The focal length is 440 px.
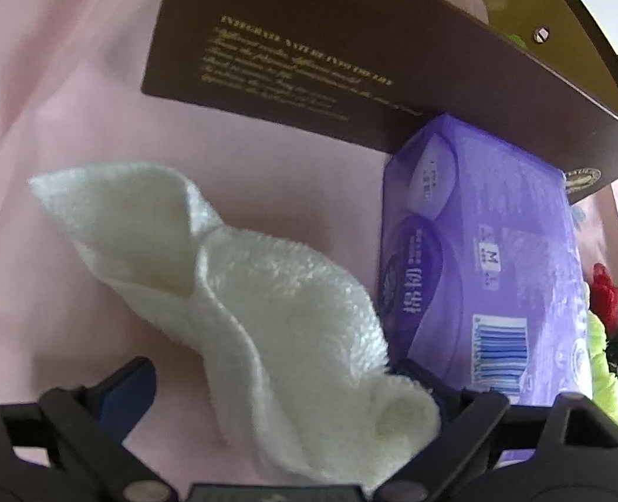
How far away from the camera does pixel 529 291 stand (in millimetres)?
167

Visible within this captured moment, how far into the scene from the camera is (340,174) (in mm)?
227

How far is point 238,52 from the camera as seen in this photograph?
0.17 metres

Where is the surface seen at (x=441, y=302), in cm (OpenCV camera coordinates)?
(5.2, 2.0, 16.5)

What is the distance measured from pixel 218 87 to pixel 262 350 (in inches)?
5.06

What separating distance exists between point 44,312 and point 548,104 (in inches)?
9.38

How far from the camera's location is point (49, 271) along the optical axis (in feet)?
0.48

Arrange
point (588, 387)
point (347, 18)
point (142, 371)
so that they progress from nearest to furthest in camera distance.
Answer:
1. point (142, 371)
2. point (347, 18)
3. point (588, 387)

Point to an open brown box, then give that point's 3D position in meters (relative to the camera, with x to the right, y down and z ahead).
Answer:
[321, 44], at (0.006, -0.082, 0.160)

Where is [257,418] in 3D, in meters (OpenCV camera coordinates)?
(-0.013, 0.045, 0.110)

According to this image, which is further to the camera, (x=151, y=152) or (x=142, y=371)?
(x=151, y=152)

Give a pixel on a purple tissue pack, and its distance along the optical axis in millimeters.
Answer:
[486, 250], 171 millimeters

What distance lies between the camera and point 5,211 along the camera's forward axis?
14.6cm

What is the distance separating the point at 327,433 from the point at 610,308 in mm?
261

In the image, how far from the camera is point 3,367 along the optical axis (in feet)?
0.42

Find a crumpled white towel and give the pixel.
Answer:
[263, 302]

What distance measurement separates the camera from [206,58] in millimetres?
170

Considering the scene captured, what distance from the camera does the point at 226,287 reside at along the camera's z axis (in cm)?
12.6

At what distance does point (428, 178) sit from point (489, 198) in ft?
0.10

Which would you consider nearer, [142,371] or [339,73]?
[142,371]
